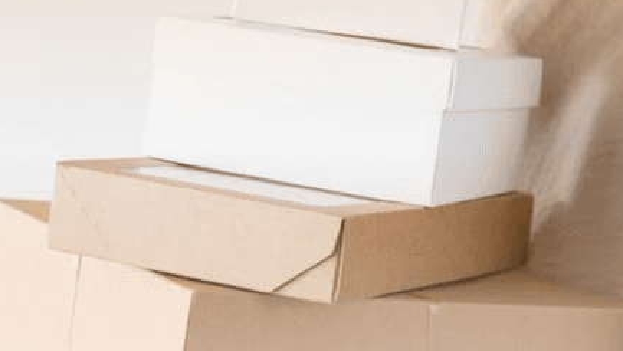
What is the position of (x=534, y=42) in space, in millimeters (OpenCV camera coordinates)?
(130, -77, 882)

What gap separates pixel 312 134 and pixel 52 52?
1.33 m

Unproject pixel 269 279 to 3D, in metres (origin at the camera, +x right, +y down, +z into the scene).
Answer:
(-0.02, 0.04, 0.61)

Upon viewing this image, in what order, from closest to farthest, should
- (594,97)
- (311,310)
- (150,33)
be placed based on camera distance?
(311,310) → (594,97) → (150,33)

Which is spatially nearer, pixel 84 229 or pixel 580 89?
pixel 84 229

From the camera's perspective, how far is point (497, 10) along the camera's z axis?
972mm

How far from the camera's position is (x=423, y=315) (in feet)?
2.16

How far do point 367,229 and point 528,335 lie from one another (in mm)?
112

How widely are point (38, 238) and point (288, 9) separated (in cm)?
16

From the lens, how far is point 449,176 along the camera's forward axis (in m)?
0.67

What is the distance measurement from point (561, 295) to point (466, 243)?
2.1 inches

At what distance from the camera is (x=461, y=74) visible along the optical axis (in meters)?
0.65

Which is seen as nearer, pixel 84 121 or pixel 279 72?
pixel 279 72

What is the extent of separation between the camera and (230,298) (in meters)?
0.62

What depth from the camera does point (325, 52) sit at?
66cm

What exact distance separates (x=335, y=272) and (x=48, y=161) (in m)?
1.39

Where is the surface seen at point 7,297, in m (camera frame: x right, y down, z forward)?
(-0.15, 0.06, 0.74)

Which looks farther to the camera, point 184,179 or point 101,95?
point 101,95

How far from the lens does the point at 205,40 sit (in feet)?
2.21

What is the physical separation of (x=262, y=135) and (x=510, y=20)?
301 mm

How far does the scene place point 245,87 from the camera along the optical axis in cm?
67

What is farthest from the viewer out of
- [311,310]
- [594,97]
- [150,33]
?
[150,33]

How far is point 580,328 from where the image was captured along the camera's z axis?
69cm
